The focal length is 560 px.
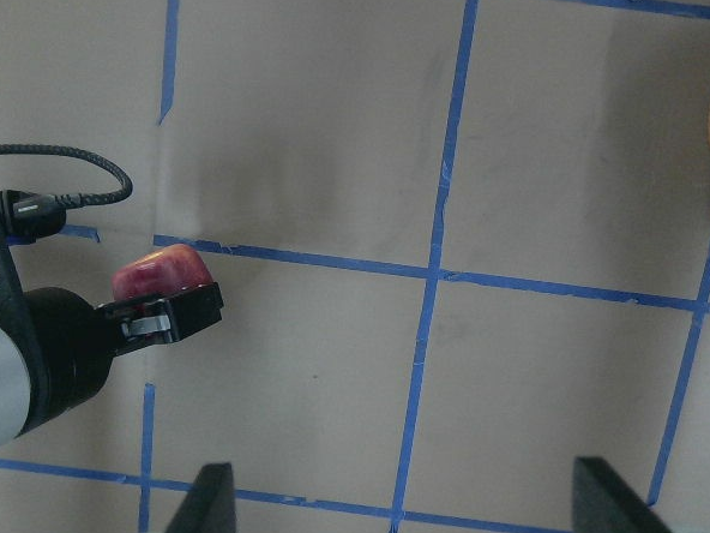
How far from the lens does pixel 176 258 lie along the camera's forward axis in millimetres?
402

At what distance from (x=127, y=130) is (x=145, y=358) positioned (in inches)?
8.06

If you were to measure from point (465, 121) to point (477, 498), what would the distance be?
1.139ft

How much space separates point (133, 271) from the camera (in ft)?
1.298

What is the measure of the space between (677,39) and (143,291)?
1.493ft

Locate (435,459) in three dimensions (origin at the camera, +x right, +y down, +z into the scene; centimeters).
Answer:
(7.6, 18.1, 52.1)

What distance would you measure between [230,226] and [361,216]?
0.115m

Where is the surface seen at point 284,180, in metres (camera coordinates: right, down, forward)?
(-0.060, -0.074, 0.480)

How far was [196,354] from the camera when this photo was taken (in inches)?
20.22

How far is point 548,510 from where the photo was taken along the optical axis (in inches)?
20.69

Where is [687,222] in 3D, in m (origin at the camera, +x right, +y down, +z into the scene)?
(0.282, -0.037, 0.471)

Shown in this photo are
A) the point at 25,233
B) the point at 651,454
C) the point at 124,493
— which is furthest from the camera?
the point at 124,493

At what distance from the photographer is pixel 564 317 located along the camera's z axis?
491 millimetres

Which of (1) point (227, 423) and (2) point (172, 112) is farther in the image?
(1) point (227, 423)

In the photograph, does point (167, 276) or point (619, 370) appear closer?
point (167, 276)

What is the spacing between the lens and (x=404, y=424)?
51.6 centimetres

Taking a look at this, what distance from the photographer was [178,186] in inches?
19.13

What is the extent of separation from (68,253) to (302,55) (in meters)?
0.271

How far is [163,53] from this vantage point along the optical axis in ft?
1.528

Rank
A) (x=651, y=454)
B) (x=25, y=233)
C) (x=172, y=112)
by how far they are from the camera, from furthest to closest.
(x=651, y=454), (x=172, y=112), (x=25, y=233)

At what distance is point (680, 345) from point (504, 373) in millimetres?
156

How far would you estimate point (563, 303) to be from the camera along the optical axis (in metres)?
0.488

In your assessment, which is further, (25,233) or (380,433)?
(380,433)
